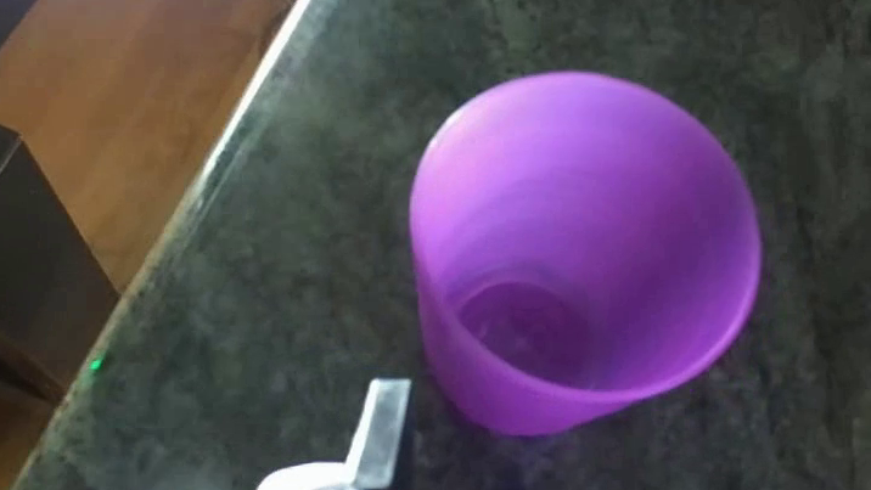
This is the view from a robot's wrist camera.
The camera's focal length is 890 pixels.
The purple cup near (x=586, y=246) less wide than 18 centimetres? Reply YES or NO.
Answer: YES
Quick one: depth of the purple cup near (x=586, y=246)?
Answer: 25.3 centimetres
